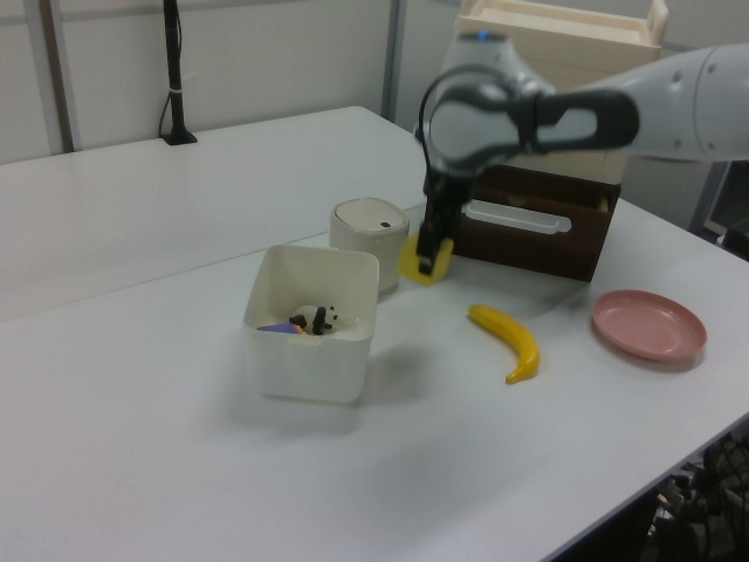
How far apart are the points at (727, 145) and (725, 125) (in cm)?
2.2
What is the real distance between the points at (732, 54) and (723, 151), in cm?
8.7
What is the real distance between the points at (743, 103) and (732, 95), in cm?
1.3
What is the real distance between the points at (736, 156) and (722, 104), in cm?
5.6
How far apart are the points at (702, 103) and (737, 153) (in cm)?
5.8
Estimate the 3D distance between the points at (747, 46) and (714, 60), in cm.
3.1
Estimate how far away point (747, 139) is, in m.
0.65
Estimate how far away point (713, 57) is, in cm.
66.4
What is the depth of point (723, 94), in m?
0.64
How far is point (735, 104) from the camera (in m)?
0.64
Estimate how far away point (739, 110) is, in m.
0.64
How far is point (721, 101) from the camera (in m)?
0.64
